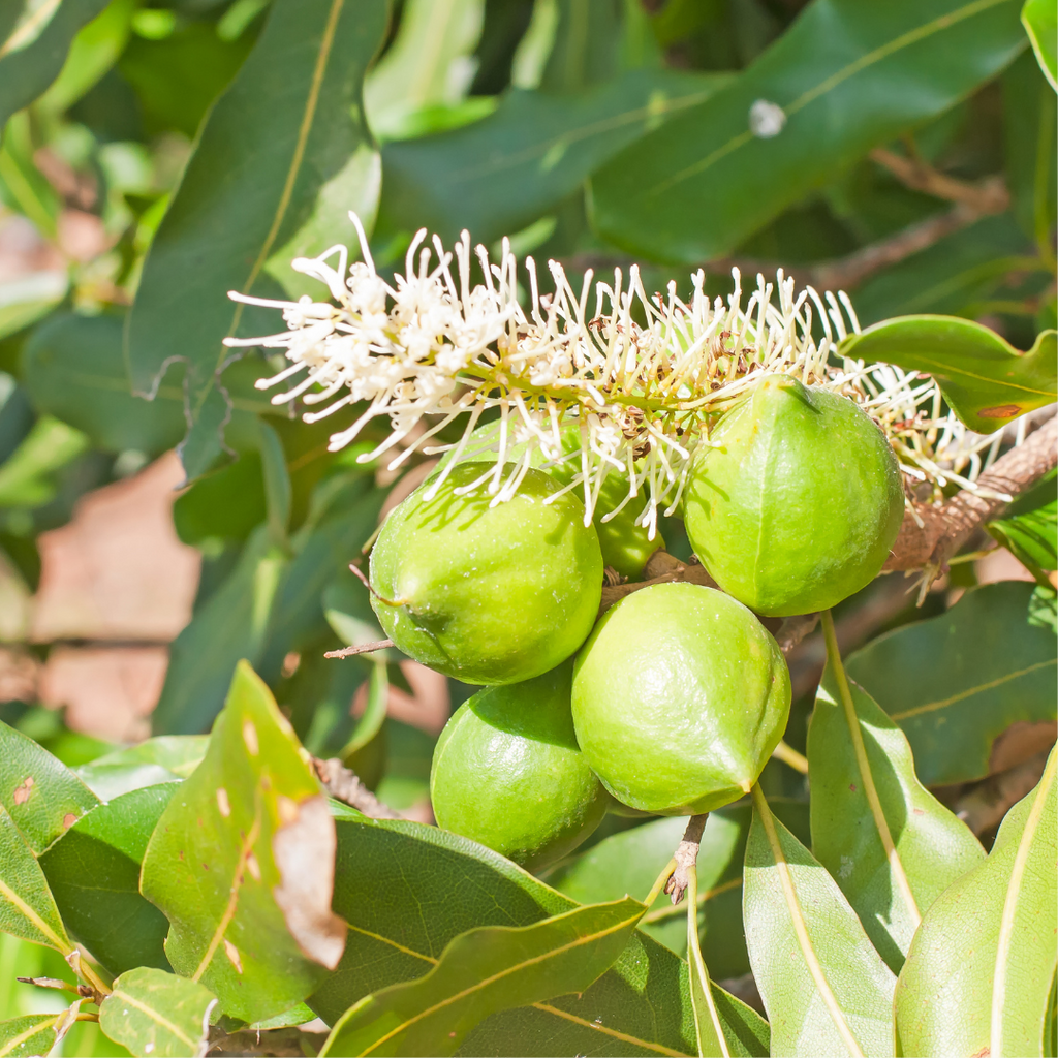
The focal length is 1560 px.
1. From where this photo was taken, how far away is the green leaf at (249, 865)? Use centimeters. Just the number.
22.0
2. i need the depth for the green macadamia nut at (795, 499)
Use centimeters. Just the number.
23.4
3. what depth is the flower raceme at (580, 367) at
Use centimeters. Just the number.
24.3
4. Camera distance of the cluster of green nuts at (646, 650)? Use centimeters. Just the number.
23.2
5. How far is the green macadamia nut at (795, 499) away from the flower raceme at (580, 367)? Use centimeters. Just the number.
3.9
